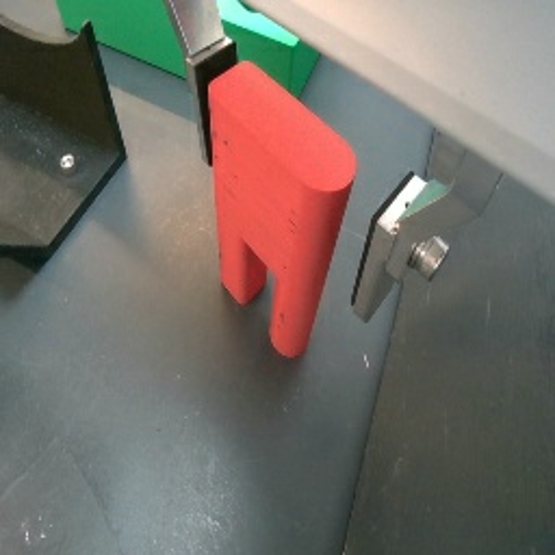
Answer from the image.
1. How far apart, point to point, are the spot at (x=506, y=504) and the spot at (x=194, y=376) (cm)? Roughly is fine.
14
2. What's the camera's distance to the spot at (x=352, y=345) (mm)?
201
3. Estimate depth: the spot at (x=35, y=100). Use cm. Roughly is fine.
25
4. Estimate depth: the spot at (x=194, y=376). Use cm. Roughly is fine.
19
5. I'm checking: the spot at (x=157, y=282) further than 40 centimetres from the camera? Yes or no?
No.
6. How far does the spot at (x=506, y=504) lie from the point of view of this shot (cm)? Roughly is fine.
12
